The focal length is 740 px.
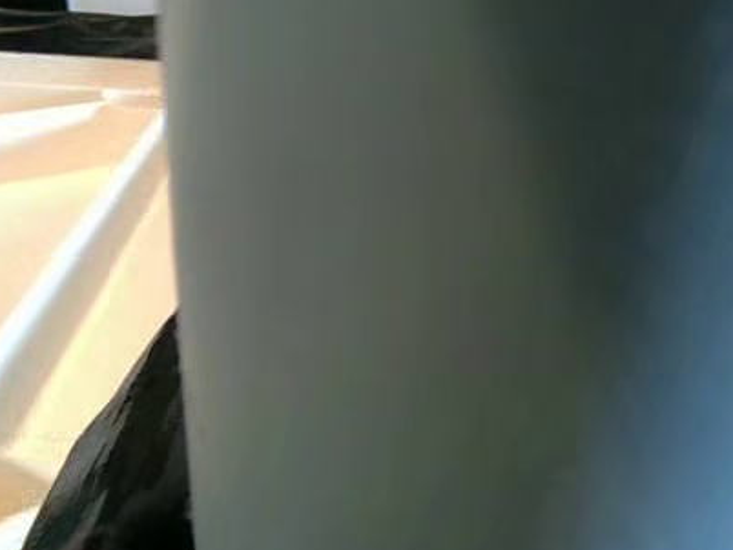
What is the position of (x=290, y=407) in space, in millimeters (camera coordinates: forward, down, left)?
(62, 11, 6)

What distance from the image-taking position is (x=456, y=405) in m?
0.057

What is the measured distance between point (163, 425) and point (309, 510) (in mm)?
17

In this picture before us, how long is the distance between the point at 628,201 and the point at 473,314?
0.044 ft

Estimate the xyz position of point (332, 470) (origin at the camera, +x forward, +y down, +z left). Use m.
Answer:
(0.062, 0.016, 0.003)

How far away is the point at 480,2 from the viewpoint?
0.046 meters

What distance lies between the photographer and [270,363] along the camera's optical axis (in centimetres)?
6.1

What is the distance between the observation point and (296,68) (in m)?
0.049

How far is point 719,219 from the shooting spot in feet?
0.163

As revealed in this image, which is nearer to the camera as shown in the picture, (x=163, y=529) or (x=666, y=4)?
(x=666, y=4)

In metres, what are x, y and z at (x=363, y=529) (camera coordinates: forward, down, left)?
(0.063, 0.021, 0.000)

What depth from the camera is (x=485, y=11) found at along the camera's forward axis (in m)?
0.047

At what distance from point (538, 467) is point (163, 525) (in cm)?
3.3

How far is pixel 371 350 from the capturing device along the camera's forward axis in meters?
0.057

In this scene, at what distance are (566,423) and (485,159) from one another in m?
0.021

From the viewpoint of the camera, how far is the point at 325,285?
2.21 inches

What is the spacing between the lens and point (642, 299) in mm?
52

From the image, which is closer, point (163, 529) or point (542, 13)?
point (542, 13)
